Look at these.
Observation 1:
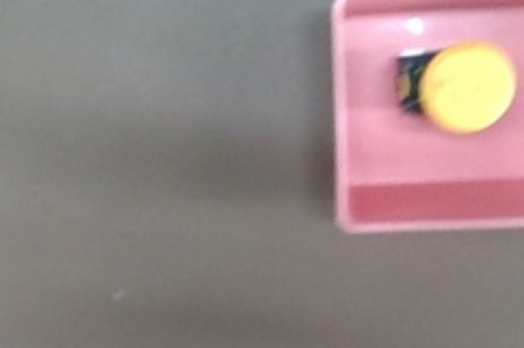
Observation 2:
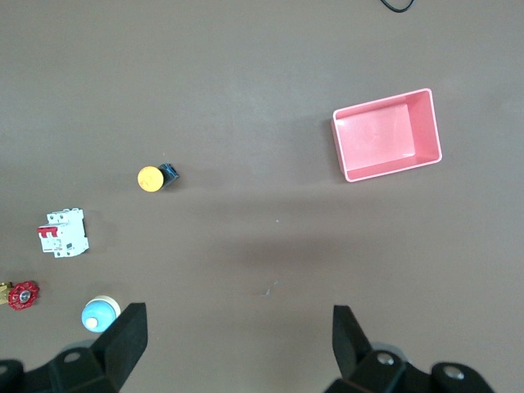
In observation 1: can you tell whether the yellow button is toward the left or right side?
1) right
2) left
1
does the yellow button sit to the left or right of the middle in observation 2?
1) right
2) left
2
